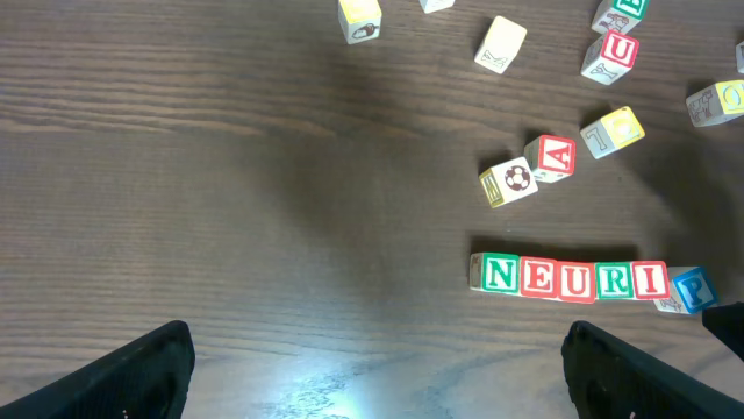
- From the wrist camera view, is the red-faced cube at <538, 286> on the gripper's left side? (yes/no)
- No
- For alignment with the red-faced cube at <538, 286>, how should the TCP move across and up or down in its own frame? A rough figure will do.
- 12 cm to the right, then 11 cm down
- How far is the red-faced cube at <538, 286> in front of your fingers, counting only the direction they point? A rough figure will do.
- 16 cm
